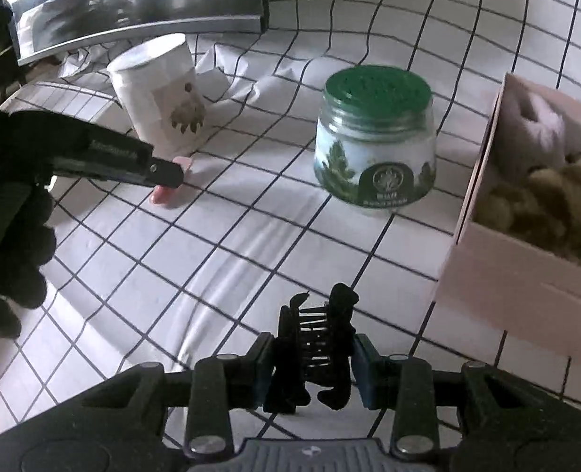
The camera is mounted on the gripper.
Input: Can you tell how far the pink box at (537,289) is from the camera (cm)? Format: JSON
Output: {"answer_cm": 13.7}
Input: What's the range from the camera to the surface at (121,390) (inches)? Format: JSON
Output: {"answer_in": 2.7}
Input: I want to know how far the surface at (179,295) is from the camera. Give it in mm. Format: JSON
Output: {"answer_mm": 213}
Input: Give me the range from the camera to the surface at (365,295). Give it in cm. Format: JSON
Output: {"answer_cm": 19.6}
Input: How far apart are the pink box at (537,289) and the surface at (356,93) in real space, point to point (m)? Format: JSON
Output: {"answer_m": 0.146}
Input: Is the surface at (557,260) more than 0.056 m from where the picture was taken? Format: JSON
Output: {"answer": true}
